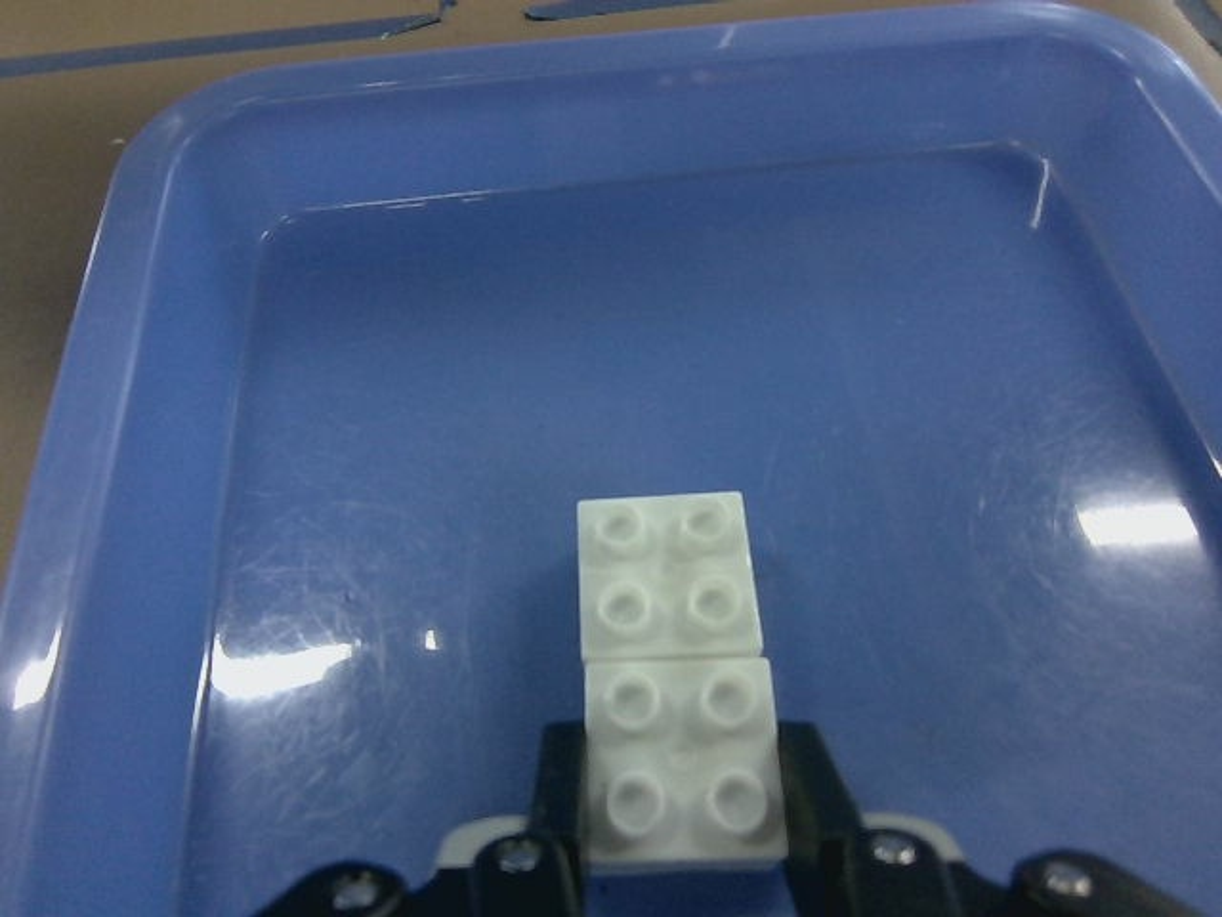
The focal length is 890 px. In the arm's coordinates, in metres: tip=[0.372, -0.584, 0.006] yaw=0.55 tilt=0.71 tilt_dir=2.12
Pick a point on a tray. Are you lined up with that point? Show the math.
Tray: at (875, 276)
Spot straight below the gripper: (680, 778)
Error right in the picture ~ 0.056 m
Error up in the picture ~ 0.123 m
Picture right, in the arm's axes = (cos(yaw), sin(yaw)) = (cos(0.55), sin(0.55)) = (0.853, 0.523)
Picture up, in the arm's axes = (-sin(yaw), cos(yaw)) = (-0.523, 0.853)
Move = error right * picture right + error up * picture up = 0.056 * (0.853, 0.523) + 0.123 * (-0.523, 0.853) = (-0.017, 0.134) m
Goal = tip + move = (0.372, -0.584) + (-0.017, 0.134) = (0.355, -0.450) m
Length of the move = sqrt((-0.017)**2 + 0.134**2) = 0.135 m
Lined up (within 0.02 m)? 0.135 >= 0.02, so no
